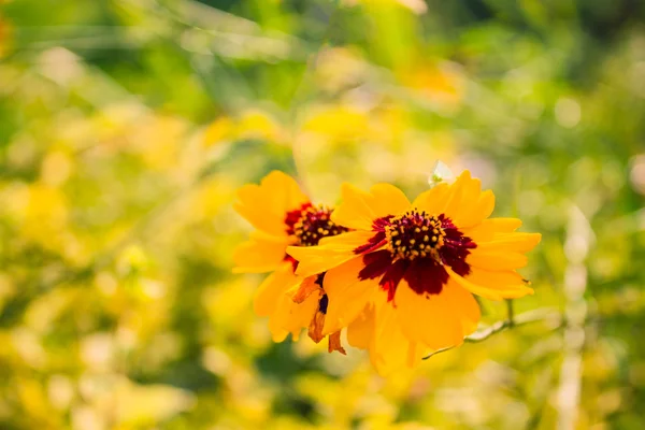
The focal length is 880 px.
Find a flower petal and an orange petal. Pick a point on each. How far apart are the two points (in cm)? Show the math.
Flower petal: at (492, 284), depth ~ 12.1 cm
Orange petal: at (436, 315), depth ~ 12.0 cm
Gap across the image ~ 0.9 cm
Depth gap = 12.1 - 12.0 = 0.1 cm
Straight-line distance = sqrt(gap across the image**2 + depth gap**2) = sqrt(0.9**2 + 0.1**2) = 0.9 cm
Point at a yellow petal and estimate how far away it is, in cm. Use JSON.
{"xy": [328, 252], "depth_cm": 12.2}
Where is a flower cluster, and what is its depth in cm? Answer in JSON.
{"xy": [381, 263], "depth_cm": 12.9}
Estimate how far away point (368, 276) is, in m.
0.125
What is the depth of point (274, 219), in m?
0.141
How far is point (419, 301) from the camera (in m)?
0.121
